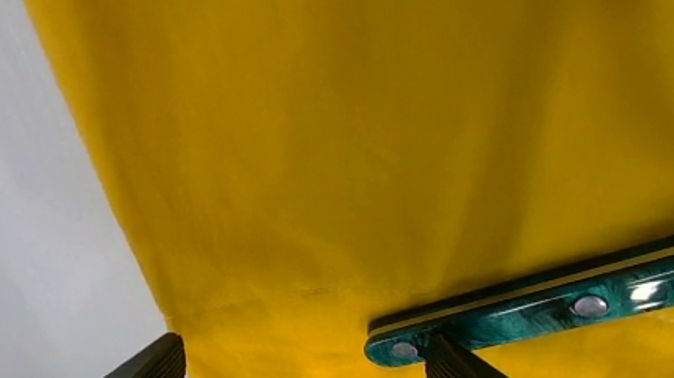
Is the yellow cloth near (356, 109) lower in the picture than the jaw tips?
no
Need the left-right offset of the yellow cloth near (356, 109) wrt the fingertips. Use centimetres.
1.1 centimetres right
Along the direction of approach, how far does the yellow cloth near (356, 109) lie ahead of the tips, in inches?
0.6 inches
